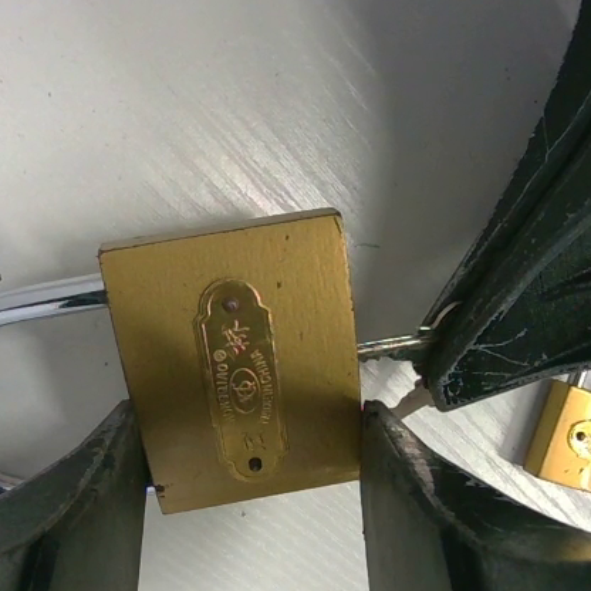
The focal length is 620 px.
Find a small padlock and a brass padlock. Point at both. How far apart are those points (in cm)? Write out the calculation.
Small padlock: pixel (588, 434), depth ≈ 19.1 cm
Brass padlock: pixel (228, 294), depth ≈ 12.6 cm
Difference in the image plane ≈ 11.5 cm
Depth difference = 19.1 - 12.6 = 6.5 cm
Total distance = √(difference in the image plane² + depth difference²) = √(11.5² + 6.5²) = 13.2 cm
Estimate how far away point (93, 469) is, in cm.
10.0
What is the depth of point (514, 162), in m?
0.176
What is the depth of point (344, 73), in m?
0.156
